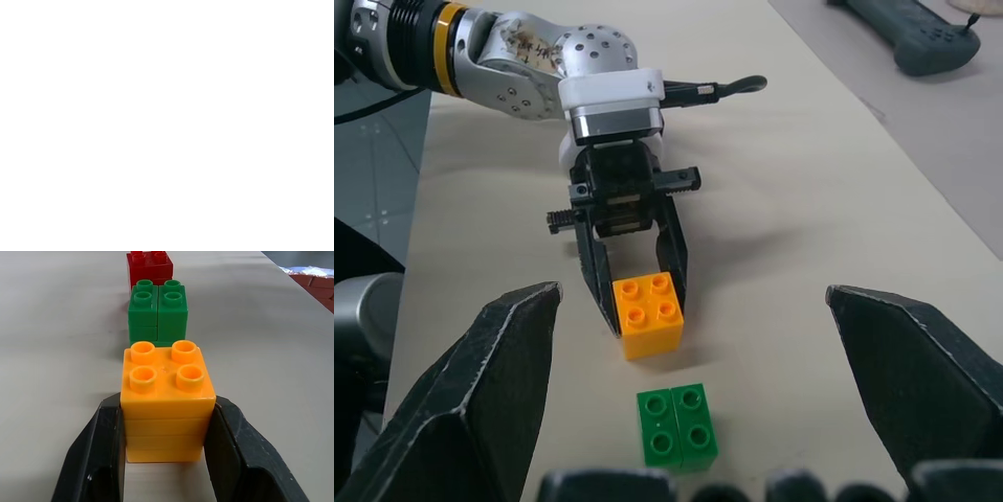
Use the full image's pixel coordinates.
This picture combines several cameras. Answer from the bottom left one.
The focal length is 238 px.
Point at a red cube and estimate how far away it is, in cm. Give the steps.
Location: (149, 264)
Edge pixels: (128, 268), (171, 263)
Size in the image = sqrt((171 - 128)**2 + (268 - 263)**2) = 43 px
Real size ~ 3.0 cm
Distance = focal length * real size / size in the image = 238 * 3.0 / 43 = 16.6 cm
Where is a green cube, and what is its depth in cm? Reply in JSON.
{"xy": [157, 313], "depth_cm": 11.0}
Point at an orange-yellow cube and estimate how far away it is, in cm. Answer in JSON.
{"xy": [166, 394], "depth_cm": 7.9}
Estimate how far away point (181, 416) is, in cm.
8.1
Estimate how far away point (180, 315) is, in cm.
10.9
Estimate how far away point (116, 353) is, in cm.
14.6
